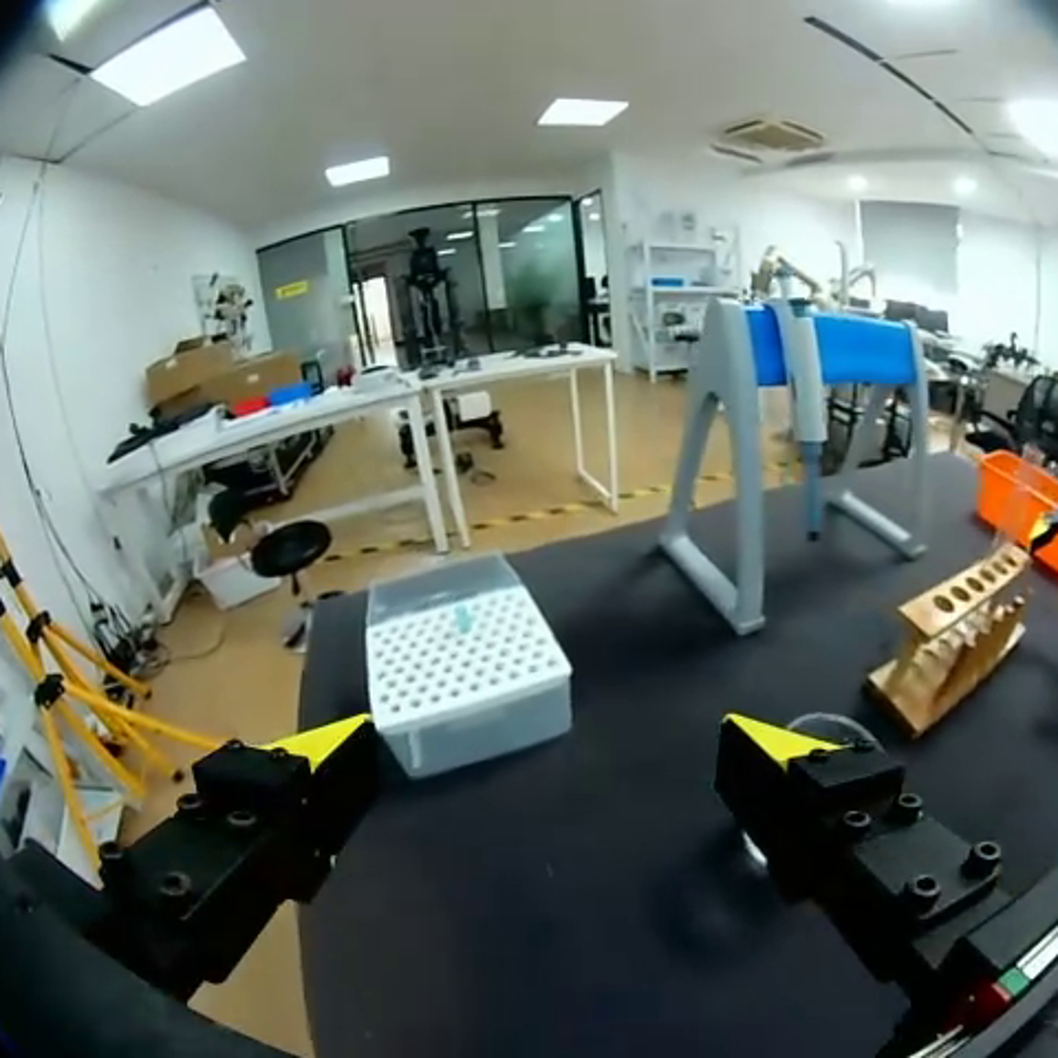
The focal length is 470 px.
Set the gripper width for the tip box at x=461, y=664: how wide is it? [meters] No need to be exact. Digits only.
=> 0.13
